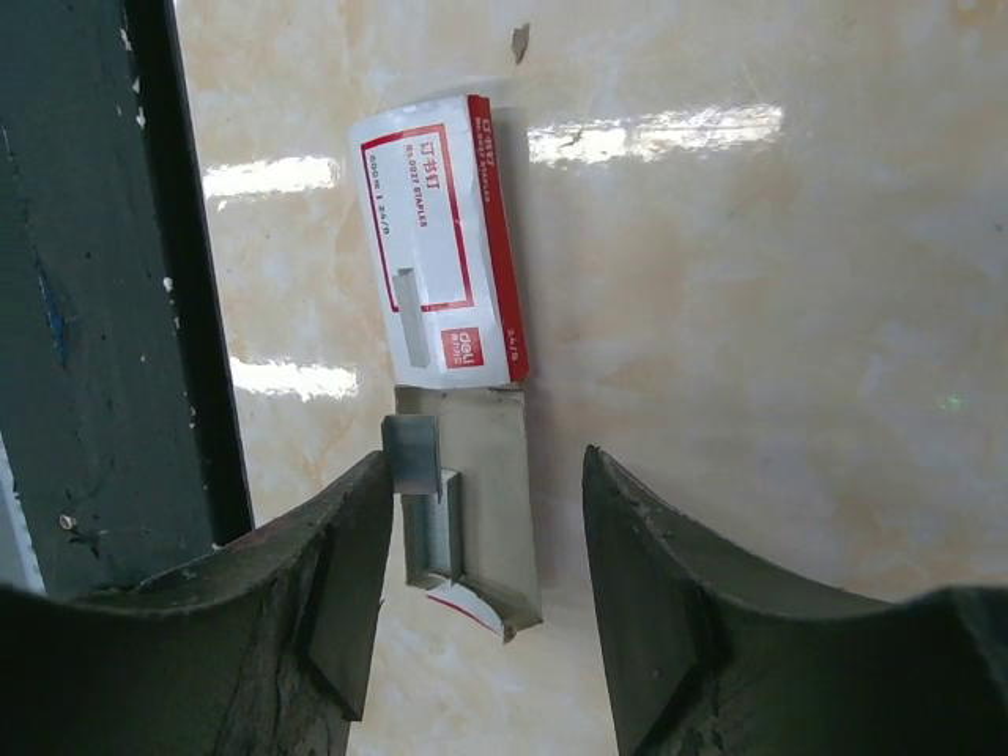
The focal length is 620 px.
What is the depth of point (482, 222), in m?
0.145
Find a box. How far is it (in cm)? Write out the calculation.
Position in the image: (426, 158)
Edge pixels: (417, 104), (459, 386)
Apparent size = √((459 − 417)² + (386 − 104)²) = 285 px
Real size ≈ 6.8 cm
Depth = focal length × real size ÷ apparent size = 620 × 6.8 ÷ 285 = 14.8 cm
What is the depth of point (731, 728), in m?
0.063
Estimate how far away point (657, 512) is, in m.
0.105
